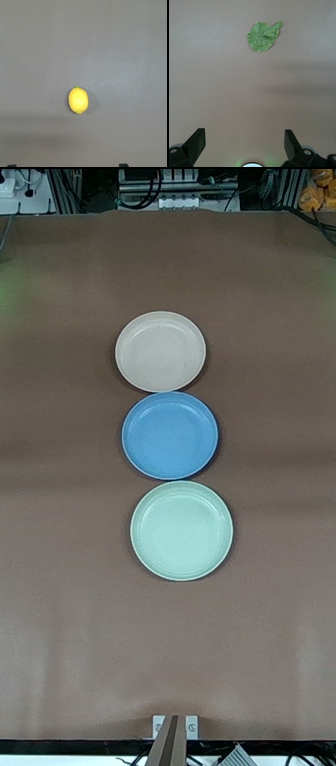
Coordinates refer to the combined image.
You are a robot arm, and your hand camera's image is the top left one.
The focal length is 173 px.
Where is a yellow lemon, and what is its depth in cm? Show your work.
Location: (78, 100)
Edges: (78, 86), (78, 113)
Size in the image = 113 - 86 = 27 px
Actual size ≈ 8.7 cm
Distance = focal length * actual size / size in the image = 173 * 8.7 / 27 = 55.7 cm
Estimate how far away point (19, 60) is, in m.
0.588
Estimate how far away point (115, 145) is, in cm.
60.5
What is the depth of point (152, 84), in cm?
58.9
